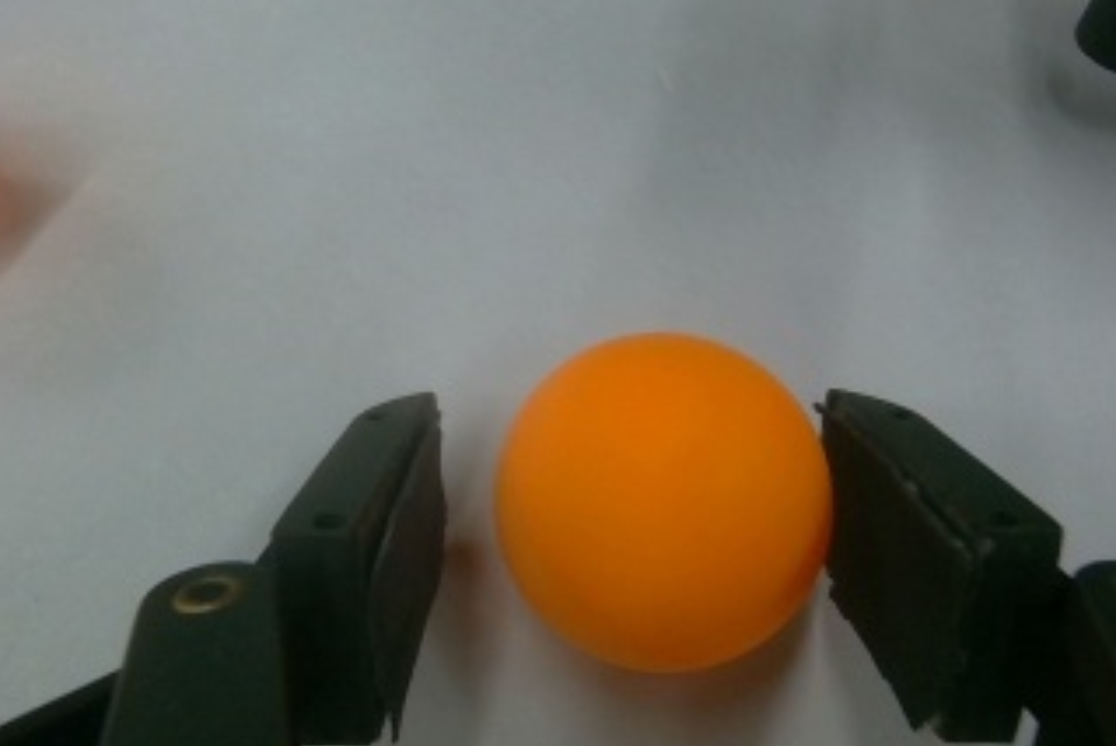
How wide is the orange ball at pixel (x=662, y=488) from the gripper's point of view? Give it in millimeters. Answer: I'd say 36 mm.
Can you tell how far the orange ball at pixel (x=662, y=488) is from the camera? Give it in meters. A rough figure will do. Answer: It's 0.08 m away.
